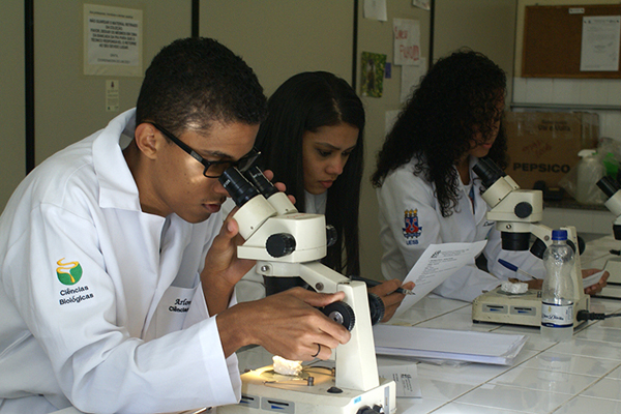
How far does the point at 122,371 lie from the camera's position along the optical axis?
112 cm

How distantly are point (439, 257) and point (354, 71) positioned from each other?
2.52 m

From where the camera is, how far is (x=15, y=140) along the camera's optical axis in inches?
96.4

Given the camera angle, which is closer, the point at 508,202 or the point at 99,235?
the point at 99,235

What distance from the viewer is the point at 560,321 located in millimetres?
1714

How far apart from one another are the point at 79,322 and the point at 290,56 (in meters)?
2.67

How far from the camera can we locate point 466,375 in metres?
1.47

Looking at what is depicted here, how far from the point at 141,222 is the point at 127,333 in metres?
0.25

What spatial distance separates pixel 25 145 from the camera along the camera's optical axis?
248 cm

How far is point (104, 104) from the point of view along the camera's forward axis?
2707 mm

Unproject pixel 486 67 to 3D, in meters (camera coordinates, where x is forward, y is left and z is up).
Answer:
(2.62, -0.67, 0.53)

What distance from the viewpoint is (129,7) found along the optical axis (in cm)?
275

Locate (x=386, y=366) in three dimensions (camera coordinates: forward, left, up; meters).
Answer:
(1.45, -0.16, -0.34)

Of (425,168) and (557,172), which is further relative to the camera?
(557,172)

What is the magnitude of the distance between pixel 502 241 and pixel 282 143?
71 cm

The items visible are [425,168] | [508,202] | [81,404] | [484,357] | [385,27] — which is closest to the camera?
[81,404]

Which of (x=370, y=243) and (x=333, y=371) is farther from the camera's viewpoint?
(x=370, y=243)

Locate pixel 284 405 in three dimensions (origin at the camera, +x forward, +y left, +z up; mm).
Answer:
(1178, 45, -340)

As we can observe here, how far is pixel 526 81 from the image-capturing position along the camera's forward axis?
5.41 metres

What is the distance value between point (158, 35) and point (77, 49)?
388 mm

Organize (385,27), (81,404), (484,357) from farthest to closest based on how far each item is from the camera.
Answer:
(385,27) > (484,357) > (81,404)

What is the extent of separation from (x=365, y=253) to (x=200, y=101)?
3.11 meters

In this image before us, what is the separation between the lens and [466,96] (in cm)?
259
